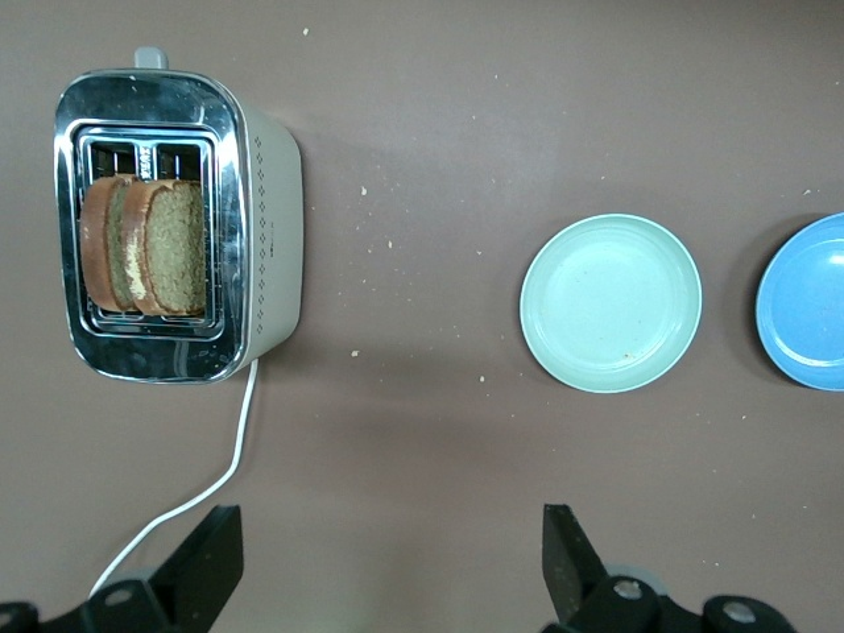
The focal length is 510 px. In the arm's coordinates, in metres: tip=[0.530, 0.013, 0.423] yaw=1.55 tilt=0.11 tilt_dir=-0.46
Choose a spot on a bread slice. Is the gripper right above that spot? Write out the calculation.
Bread slice: pixel (162, 210)
Going straight down, the gripper lands at: (434, 306)
Error right in the picture ≈ -0.192 m
Error up in the picture ≈ 0.106 m
Picture right, in the arm's axes = (cos(yaw), sin(yaw)) = (cos(1.55), sin(1.55)) = (0.021, 1.000)
Picture up, in the arm's axes = (-sin(yaw), cos(yaw)) = (-1.000, 0.021)
Move = error right × picture right + error up × picture up = -0.192 × (0.021, 1.000) + 0.106 × (-1.000, 0.021) = (-0.110, -0.190) m
Goal = tip + move = (0.530, 0.013) + (-0.110, -0.190) = (0.420, -0.177) m
Distance to move = √((-0.110)² + (-0.190)²) = 0.220 m
Lined up (within 0.02 m)? 0.220 ≥ 0.02, so no
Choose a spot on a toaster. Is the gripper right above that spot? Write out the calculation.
Toaster: pixel (150, 121)
Going straight down, the gripper lands at: (434, 306)
Error right in the picture ≈ -0.207 m
Error up in the picture ≈ 0.173 m
Picture right, in the arm's axes = (cos(yaw), sin(yaw)) = (cos(1.55), sin(1.55)) = (0.021, 1.000)
Picture up, in the arm's axes = (-sin(yaw), cos(yaw)) = (-1.000, 0.021)
Move = error right × picture right + error up × picture up = -0.207 × (0.021, 1.000) + 0.173 × (-1.000, 0.021) = (-0.177, -0.203) m
Goal = tip + move = (0.530, 0.013) + (-0.177, -0.203) = (0.353, -0.190) m
Distance to move = √((-0.177)² + (-0.203)²) = 0.269 m
Lined up (within 0.02 m)? 0.269 ≥ 0.02, so no
